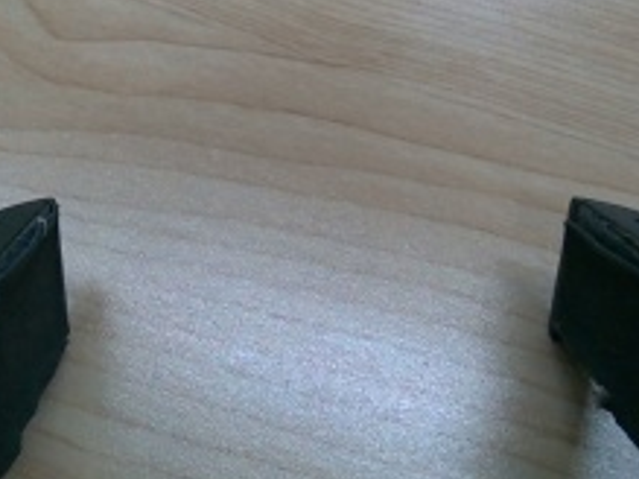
depth from camera for the point at (159,220)
About 0.113 m
closer one? the point at (68,284) / the point at (614,150)
The point at (68,284)
In three-dimensional space, how far apart are the point at (109,150) and the point at (614,150)?
About 0.097 m
What distance separates the point at (535,442) from the camera?
About 0.103 m
Can you tell how far the point at (124,287) is from the camera?
About 0.107 m
